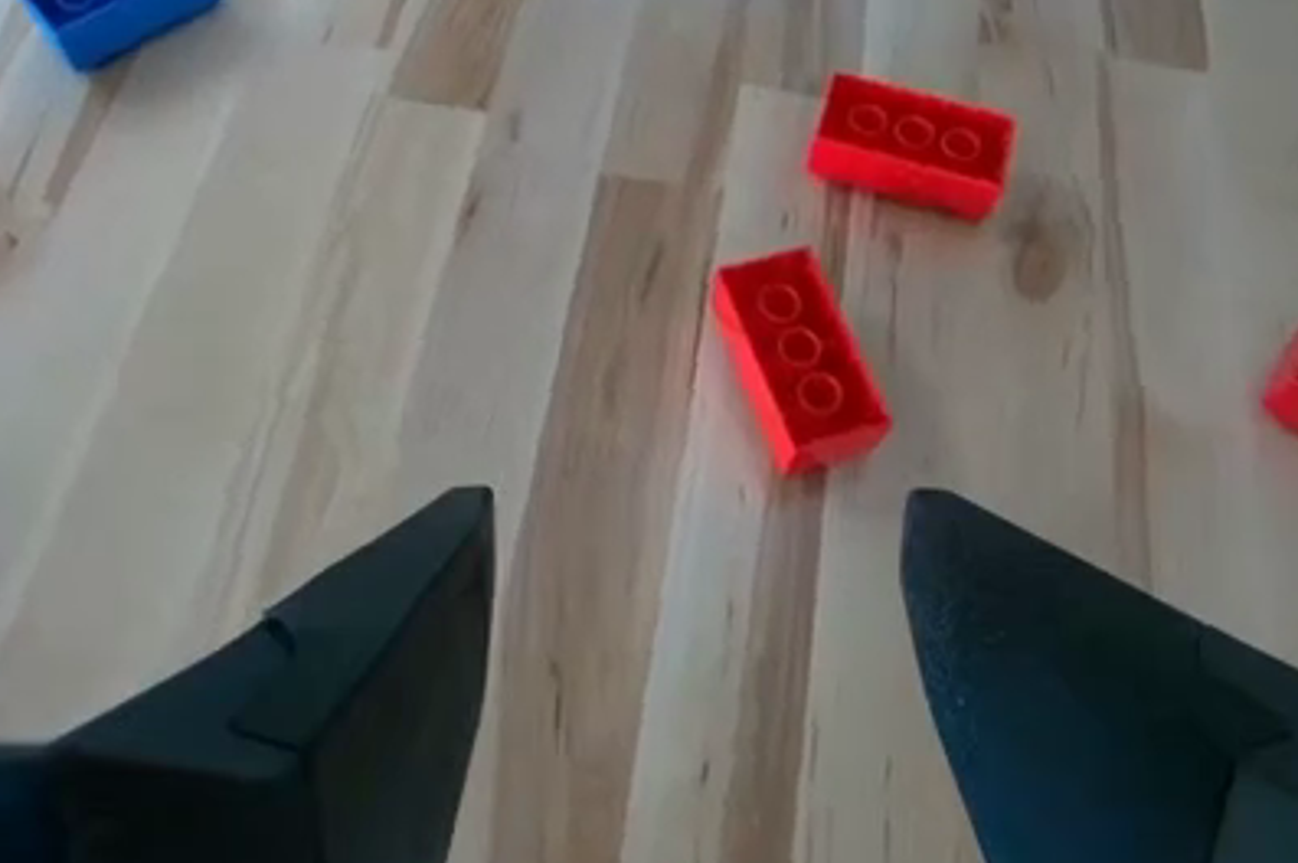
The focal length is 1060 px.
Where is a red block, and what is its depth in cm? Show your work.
Pixel: (812, 387)
Endpoints: (758, 263), (841, 459)
Span in the image = sqrt((841 - 758)^2 + (459 - 263)^2) = 213 px
Actual span: about 6.5 cm
Distance = focal length * actual span / span in the image = 1060 * 6.5 / 213 = 32.3 cm
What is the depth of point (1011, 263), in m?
0.357
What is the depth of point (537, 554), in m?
0.308
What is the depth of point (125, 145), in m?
0.369
